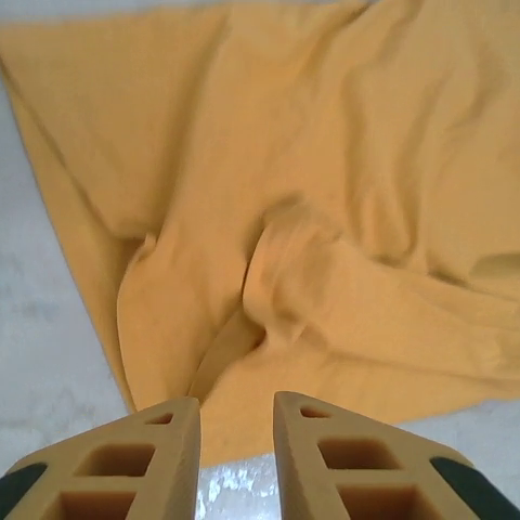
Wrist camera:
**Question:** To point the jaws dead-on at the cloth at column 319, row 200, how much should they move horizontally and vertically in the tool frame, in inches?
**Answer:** 2.6 inches to the right; 1.2 inches down

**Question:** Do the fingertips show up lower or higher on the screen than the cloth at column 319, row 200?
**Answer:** Lower

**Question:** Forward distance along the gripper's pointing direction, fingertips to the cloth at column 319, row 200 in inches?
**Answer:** Approximately 9.5 inches

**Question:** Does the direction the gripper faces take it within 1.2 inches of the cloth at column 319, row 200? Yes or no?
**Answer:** No

